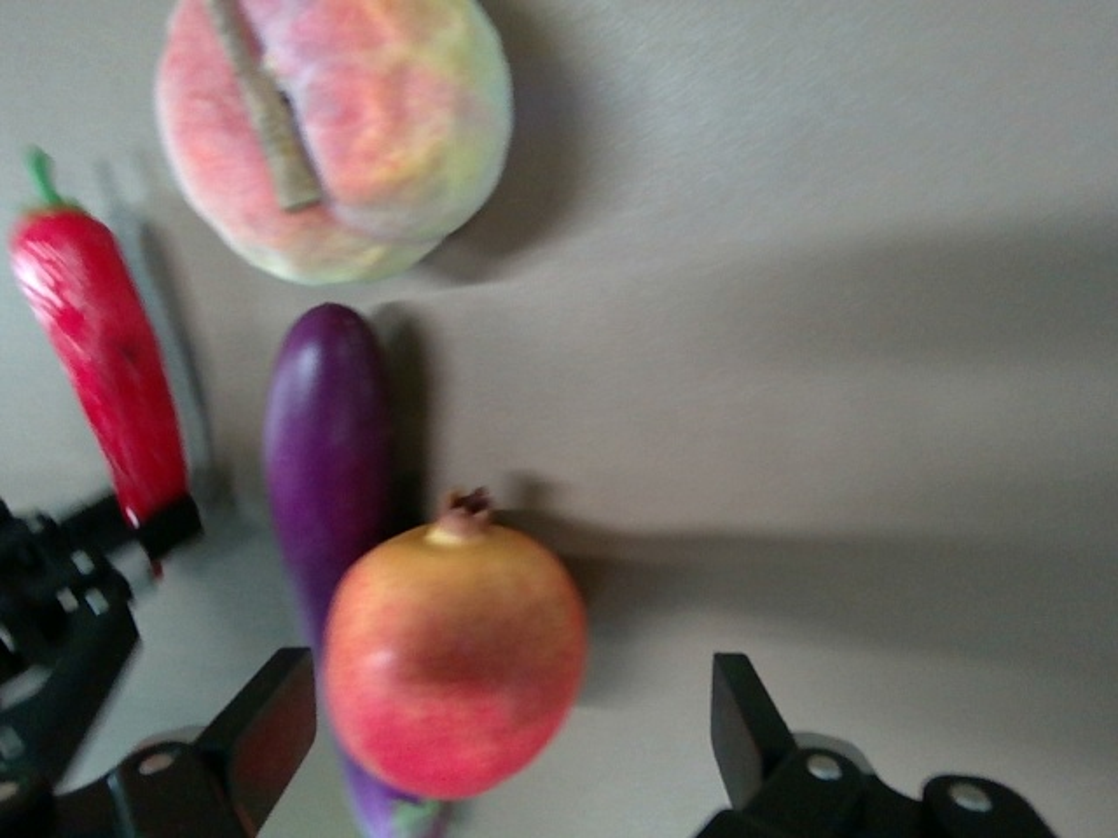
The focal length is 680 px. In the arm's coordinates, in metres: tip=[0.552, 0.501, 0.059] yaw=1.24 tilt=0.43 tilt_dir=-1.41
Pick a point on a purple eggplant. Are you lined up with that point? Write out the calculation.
Purple eggplant: at (327, 458)
Where the gripper would land: (550, 622)
Error right in the image ≈ -0.072 m
Error up in the image ≈ 0.037 m
Image right, in the arm's axes = (cos(yaw), sin(yaw)) = (cos(1.24), sin(1.24)) = (0.325, 0.946)
Image up, in the arm's axes = (-sin(yaw), cos(yaw)) = (-0.946, 0.325)
Move = error right · image right + error up · image up = -0.072 · (0.325, 0.946) + 0.037 · (-0.946, 0.325) = (-0.058, -0.056) m
Target = tip + move = (0.552, 0.501) + (-0.058, -0.056) = (0.494, 0.445) m
Length of the move = √((-0.058)² + (-0.056)²) = 0.081 m
Lined up (within 0.02 m)? 0.081 ≥ 0.02, so no
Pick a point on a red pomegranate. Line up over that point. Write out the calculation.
Red pomegranate: at (455, 657)
Where the gripper would land: (550, 622)
Error right in the image ≈ -0.018 m
Error up in the image ≈ -0.001 m
Image right, in the arm's axes = (cos(yaw), sin(yaw)) = (cos(1.24), sin(1.24)) = (0.325, 0.946)
Image up, in the arm's axes = (-sin(yaw), cos(yaw)) = (-0.946, 0.325)
Move = error right · image right + error up · image up = -0.018 · (0.325, 0.946) + (-0.001) · (-0.946, 0.325) = (-0.005, -0.017) m
Target = tip + move = (0.552, 0.501) + (-0.005, -0.017) = (0.547, 0.484) m
Length of the move = √((-0.005)² + (-0.017)²) = 0.018 m
Already lined up (within 0.02 m)? 0.018 < 0.02, so yes
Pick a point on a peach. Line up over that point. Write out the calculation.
Peach: at (331, 133)
Where the gripper would land: (550, 622)
Error right in the image ≈ -0.034 m
Error up in the image ≈ 0.120 m
Image right, in the arm's axes = (cos(yaw), sin(yaw)) = (cos(1.24), sin(1.24)) = (0.325, 0.946)
Image up, in the arm's axes = (-sin(yaw), cos(yaw)) = (-0.946, 0.325)
Move = error right · image right + error up · image up = -0.034 · (0.325, 0.946) + 0.120 · (-0.946, 0.325) = (-0.125, 0.007) m
Target = tip + move = (0.552, 0.501) + (-0.125, 0.007) = (0.427, 0.508) m
Length of the move = √((-0.125)² + 0.007²) = 0.125 m
Already lined up (within 0.02 m)? 0.125 ≥ 0.02, so no
